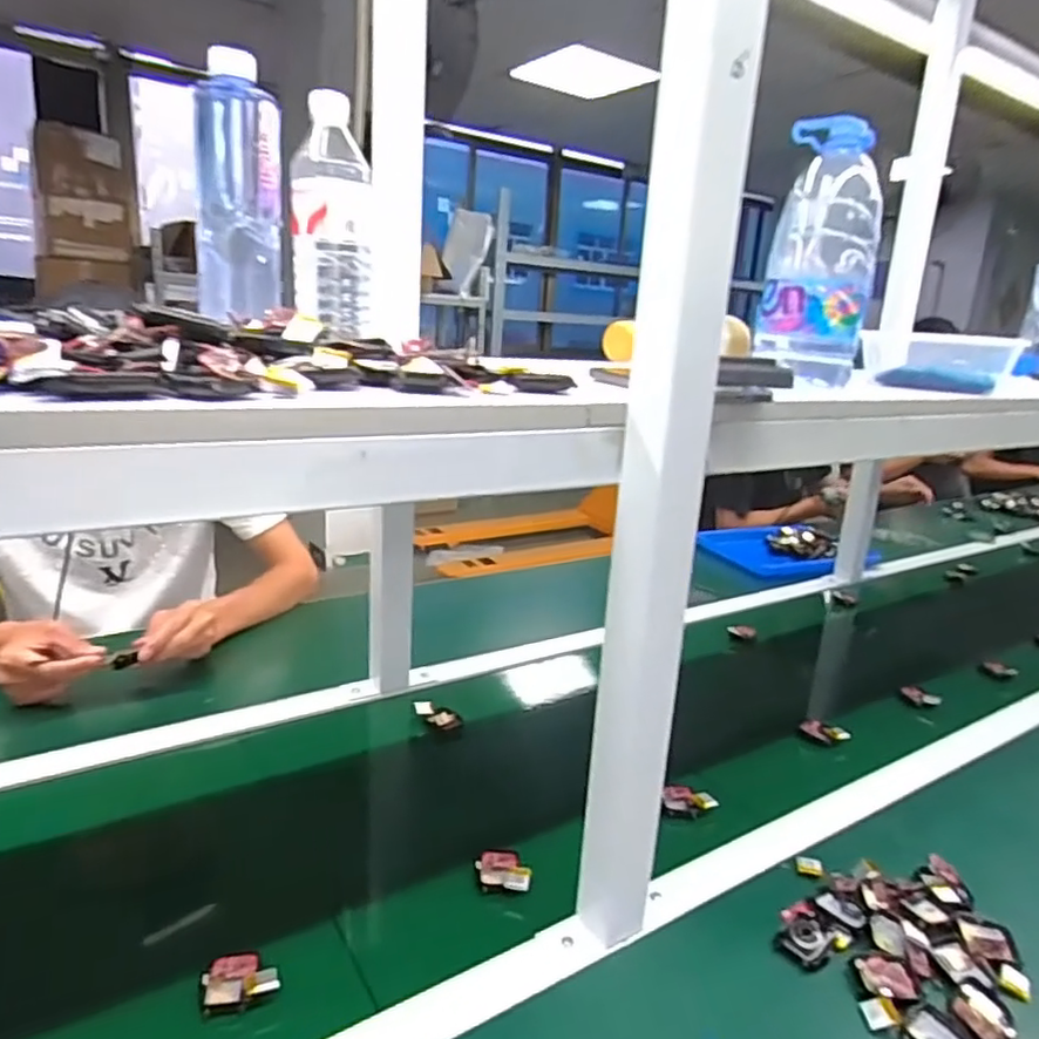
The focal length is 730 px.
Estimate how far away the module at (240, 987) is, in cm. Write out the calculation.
Edges: (199, 984), (282, 984)
True span ≈ 5.9 cm
Span in pixels = 282 - 199 = 83 px
Depth = focal length * true span / span in pixels = 730 * 5.9 / 83 = 51.9 cm
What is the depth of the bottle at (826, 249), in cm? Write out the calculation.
Edges: (852, 114), (800, 379)
True span ≈ 26.1 cm
Span in pixels = sqrt((852 - 800)^2 + (379 - 114)^2) = 270 px
Depth = focal length * true span / span in pixels = 730 * 26.1 / 270 = 70.6 cm
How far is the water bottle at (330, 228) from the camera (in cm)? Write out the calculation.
Edges: (330, 88), (330, 331)
True span ≈ 21.5 cm
Span in pixels = 331 - 88 = 243 px
Depth = focal length * true span / span in pixels = 730 * 21.5 / 243 = 64.6 cm
